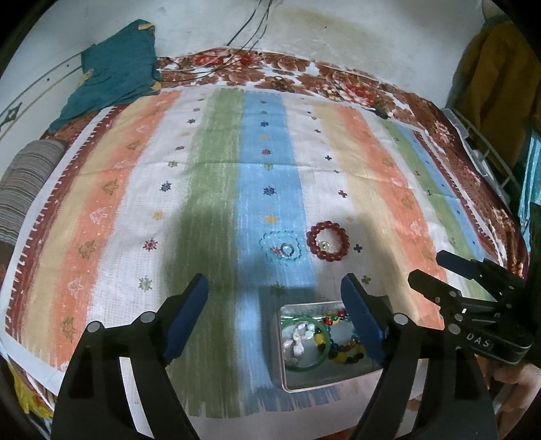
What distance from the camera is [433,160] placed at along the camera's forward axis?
0.618 meters

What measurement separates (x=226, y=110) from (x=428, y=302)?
0.653 meters

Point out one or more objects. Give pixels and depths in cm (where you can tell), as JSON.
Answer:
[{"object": "red bead bracelet", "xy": [327, 240]}, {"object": "teal cloth", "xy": [115, 74]}, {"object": "striped roll", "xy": [24, 186]}, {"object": "multicoloured bead bracelet", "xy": [342, 352]}, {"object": "metal tin", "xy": [291, 382], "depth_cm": 19.7}, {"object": "pale blue bead bracelet", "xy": [281, 249]}]

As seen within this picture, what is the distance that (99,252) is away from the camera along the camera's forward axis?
0.786ft

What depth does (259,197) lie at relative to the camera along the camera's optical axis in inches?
14.00

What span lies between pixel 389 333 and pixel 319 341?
0.196 m

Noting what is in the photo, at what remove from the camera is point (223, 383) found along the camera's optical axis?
0.597 feet

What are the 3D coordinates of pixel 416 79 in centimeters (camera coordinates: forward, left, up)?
(75.3, -80.7, 81.7)

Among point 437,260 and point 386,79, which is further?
point 386,79

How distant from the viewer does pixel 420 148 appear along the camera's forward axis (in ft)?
2.092

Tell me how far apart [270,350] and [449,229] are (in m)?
0.531

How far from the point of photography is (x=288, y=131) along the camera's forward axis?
1.589 feet

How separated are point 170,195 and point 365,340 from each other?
0.344 meters

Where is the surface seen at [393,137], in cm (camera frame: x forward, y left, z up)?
(60.5, -42.1, 30.3)

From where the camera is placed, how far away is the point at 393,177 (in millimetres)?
463

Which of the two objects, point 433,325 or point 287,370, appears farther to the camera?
point 433,325

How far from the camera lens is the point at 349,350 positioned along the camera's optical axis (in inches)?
9.04

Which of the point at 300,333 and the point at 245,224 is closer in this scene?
the point at 300,333
